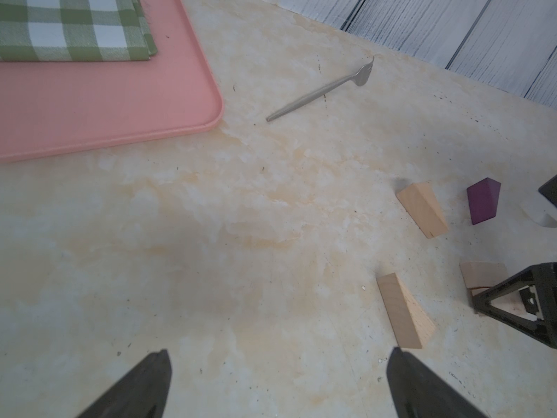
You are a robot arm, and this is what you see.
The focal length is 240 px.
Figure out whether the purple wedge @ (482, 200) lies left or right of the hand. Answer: Right, as far as I can tell.
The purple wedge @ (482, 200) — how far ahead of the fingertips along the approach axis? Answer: About 23.4 centimeters.
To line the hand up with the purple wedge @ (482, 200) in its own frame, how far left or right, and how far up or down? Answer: You'd move 28.6 centimeters to the right and 3.2 centimeters down.
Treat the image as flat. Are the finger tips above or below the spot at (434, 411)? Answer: The finger tips appear above the spot at (434, 411) in the image.
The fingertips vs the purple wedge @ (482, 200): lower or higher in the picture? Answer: In the picture, the fingertips appear lower than the purple wedge @ (482, 200).
